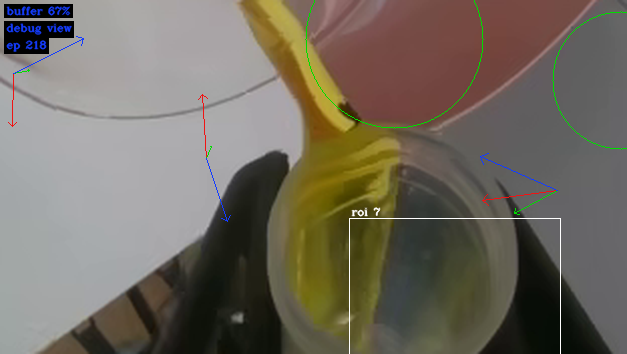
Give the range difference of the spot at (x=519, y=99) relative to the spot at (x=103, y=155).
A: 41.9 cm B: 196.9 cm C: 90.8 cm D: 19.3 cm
D

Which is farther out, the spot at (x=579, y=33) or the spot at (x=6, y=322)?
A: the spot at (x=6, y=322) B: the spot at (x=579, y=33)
B

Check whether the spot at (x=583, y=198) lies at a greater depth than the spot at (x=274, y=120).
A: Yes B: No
A

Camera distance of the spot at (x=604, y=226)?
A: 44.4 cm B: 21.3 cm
A

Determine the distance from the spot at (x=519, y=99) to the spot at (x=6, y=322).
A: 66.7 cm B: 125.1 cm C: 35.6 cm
C

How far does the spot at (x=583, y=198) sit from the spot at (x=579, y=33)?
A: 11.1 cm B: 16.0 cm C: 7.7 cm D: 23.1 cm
A

